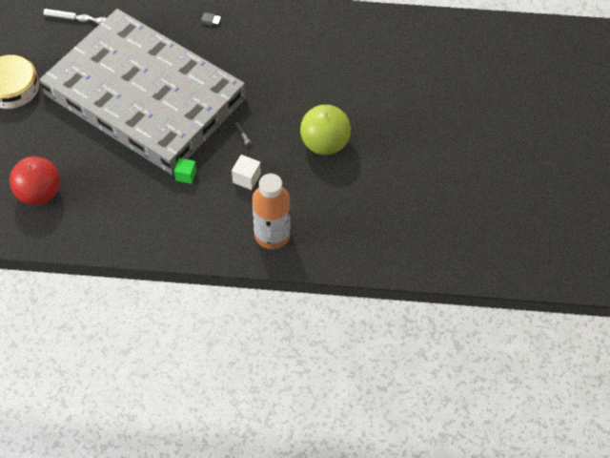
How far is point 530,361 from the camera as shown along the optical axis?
2301 mm

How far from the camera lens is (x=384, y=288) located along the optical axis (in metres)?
1.485

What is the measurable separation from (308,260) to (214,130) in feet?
0.882

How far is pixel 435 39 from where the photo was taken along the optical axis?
172.4 centimetres

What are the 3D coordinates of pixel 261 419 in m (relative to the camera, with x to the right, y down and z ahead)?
(-0.091, 0.400, 2.227)

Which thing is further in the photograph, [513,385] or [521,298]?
[513,385]

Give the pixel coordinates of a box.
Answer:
(144, 90)

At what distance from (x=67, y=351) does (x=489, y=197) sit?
1126mm

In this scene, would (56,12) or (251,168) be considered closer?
(251,168)

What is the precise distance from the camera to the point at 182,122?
1585 mm

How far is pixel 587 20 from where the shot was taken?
1748mm

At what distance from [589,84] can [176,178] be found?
66.8 cm

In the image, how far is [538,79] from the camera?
1.682 meters

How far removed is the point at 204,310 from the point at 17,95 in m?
0.861

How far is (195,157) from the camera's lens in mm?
1598

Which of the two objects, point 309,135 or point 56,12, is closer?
point 309,135

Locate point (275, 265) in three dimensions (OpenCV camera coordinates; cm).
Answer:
(-4.1, 5.2, 150.2)

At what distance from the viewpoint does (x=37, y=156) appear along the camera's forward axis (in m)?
1.532
